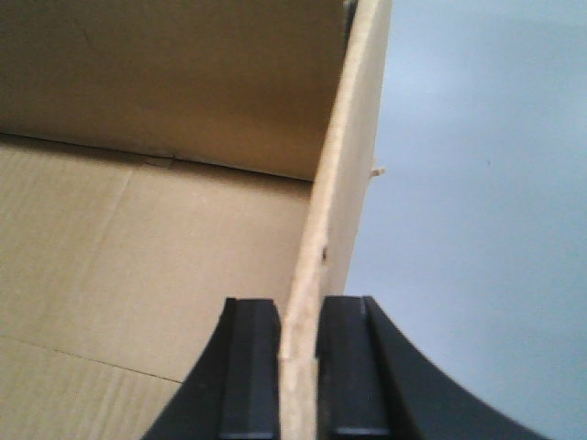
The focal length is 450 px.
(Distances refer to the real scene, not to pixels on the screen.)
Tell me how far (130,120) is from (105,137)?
38 mm

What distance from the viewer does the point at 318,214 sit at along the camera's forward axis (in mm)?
103

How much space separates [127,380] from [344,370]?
232 millimetres

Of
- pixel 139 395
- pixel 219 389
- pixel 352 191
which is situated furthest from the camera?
pixel 139 395

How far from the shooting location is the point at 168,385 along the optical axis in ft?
0.890

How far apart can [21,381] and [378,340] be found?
0.275 meters

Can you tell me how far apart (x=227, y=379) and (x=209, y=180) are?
0.860 ft

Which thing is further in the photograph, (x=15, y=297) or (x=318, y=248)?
(x=15, y=297)

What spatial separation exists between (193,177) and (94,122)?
76 mm

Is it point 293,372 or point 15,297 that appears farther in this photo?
point 15,297

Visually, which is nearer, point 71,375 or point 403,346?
point 403,346

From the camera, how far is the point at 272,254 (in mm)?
307

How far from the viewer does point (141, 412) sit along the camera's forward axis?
0.266m

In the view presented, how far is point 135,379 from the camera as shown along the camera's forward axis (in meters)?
0.274

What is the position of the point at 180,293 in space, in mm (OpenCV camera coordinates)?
(-74, 58, 297)

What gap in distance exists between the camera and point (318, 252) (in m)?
0.098

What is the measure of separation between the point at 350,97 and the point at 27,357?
0.273 m

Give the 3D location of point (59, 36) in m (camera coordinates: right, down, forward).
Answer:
(-0.124, -0.090, 0.243)

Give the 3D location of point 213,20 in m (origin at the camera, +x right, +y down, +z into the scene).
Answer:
(-0.036, -0.084, 0.207)

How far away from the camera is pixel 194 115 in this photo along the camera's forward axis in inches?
11.25

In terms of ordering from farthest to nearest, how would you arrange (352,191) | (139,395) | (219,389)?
(139,395), (352,191), (219,389)

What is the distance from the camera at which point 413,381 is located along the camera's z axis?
75mm

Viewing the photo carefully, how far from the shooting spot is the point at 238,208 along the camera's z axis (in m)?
0.322
